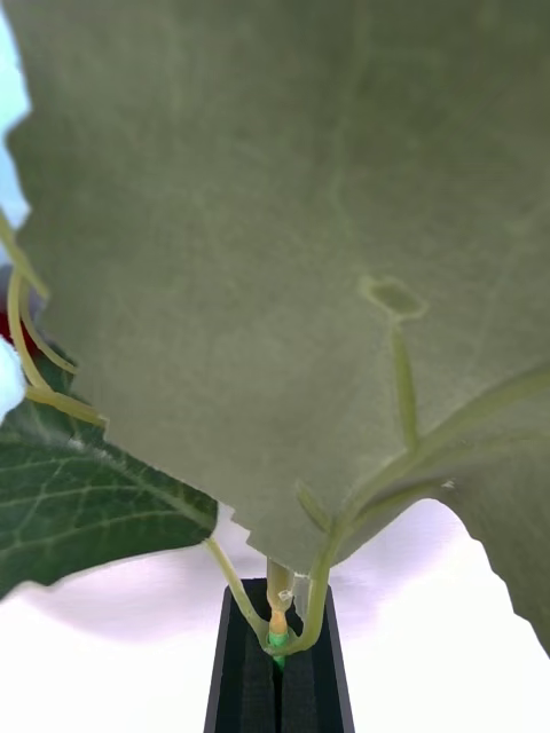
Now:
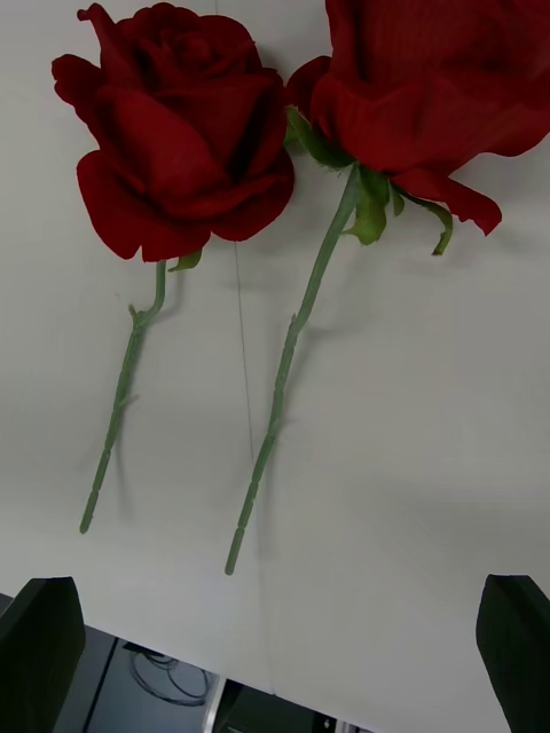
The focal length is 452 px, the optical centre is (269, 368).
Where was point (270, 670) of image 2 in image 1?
out of view
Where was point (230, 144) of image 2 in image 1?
out of view
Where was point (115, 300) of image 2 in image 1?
out of view
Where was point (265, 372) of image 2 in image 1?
out of view
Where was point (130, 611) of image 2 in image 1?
out of view
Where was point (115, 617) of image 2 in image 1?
out of view
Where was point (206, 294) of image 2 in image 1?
out of view
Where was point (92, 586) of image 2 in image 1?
out of view
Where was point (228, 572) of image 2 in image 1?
out of view
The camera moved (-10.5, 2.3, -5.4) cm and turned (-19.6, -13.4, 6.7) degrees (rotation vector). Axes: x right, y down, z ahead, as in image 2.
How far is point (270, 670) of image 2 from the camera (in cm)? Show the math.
In image 1: out of view, so can't triangulate
Depth by eye: about 36.0 cm
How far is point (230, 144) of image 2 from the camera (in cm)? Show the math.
In image 1: out of view, so can't triangulate
Depth by eye: about 15.8 cm
